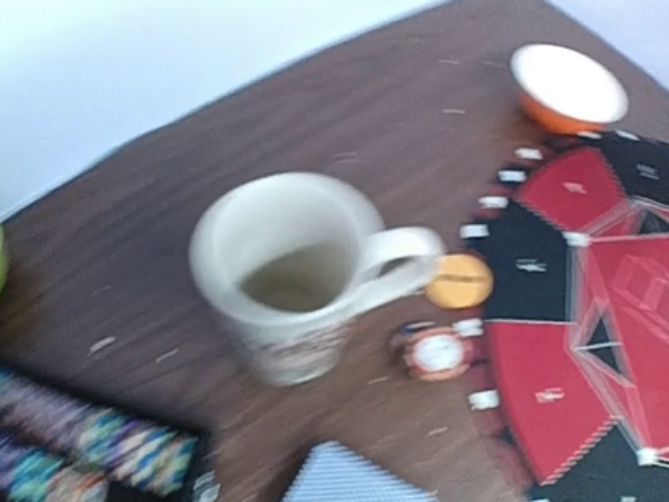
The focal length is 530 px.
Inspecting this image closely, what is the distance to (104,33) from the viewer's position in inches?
15.70

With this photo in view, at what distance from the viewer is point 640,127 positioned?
0.56 meters

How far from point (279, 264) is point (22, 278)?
245 millimetres

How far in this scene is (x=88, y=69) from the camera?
0.41m

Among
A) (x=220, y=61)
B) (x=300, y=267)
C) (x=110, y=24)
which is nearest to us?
(x=300, y=267)

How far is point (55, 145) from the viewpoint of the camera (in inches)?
17.29

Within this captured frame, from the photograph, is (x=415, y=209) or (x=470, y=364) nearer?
(x=470, y=364)

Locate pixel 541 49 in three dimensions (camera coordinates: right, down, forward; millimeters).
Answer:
(231, -223, 529)

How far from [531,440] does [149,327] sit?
307 mm

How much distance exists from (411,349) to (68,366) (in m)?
0.26

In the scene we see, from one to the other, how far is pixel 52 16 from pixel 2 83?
0.07m

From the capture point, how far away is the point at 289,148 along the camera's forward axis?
49.7 centimetres

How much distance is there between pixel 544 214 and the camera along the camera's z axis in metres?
0.47

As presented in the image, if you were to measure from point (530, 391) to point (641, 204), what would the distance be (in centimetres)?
25.5

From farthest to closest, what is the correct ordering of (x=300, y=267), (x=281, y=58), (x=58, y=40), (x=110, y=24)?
(x=281, y=58) → (x=110, y=24) → (x=58, y=40) → (x=300, y=267)

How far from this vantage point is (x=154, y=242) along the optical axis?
0.43 m

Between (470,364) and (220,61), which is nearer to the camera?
(470,364)

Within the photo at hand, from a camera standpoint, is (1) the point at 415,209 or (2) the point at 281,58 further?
(2) the point at 281,58

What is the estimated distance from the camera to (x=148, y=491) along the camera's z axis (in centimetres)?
30.4

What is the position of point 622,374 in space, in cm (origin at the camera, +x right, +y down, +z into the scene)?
(24.5, 10.0, 39.2)

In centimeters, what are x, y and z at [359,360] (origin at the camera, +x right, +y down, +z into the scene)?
(1.9, 8.2, 39.1)

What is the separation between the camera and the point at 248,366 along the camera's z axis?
0.38 metres

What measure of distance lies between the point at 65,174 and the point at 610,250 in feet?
1.74
